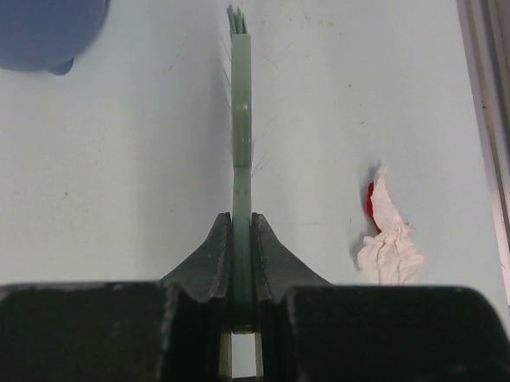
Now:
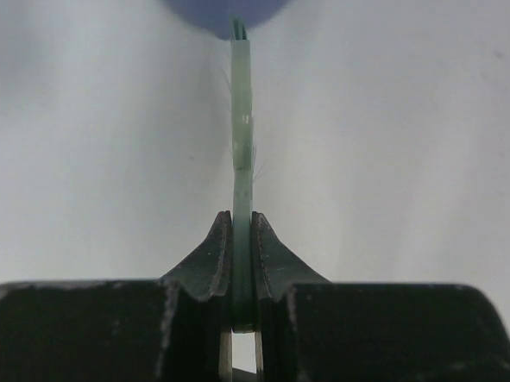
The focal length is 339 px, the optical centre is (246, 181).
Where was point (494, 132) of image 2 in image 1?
[331, 65]
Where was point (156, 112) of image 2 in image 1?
[18, 164]
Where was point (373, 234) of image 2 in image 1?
[252, 203]
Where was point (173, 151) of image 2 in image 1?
[45, 193]
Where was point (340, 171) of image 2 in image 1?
[200, 155]
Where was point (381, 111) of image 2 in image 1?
[219, 85]
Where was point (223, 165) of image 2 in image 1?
[92, 190]
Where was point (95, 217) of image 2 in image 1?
out of view
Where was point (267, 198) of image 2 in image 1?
[143, 206]
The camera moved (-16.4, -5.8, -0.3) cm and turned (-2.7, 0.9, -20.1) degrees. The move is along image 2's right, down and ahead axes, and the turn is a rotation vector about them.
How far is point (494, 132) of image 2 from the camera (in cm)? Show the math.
Same point in image 1: (331, 65)
Lens distortion: small
Without the rotation = (331, 65) rotated by (2.7, -0.9, 20.1) degrees = (364, 84)
Disparity in x = 364 - 494 = -130 px
Pixels from centre = 364 - 246 = 118 px
Depth = (focal length × move right - pixels from centre × move ahead) / disparity = (339 × (-16.4) - 118 × (-0.3)) / (-130) = (-5559.6 - (-35.4)) / (-130) = -5524.2 / (-130) = 42.5 cm
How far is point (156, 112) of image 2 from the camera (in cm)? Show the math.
Same point in image 1: (18, 164)
Lens distortion: small
Without the rotation = (18, 164) rotated by (2.7, -0.9, 20.1) degrees = (31, 68)
Disparity in x = 31 - 156 = -125 px
Pixels from centre = 31 - 246 = -215 px
Depth = (focal length × move right - pixels from centre × move ahead) / disparity = (339 × (-16.4) - (-215) × (-0.3)) / (-125) = (-5559.6 - 64.5) / (-125) = -5624.1 / (-125) = 45.0 cm
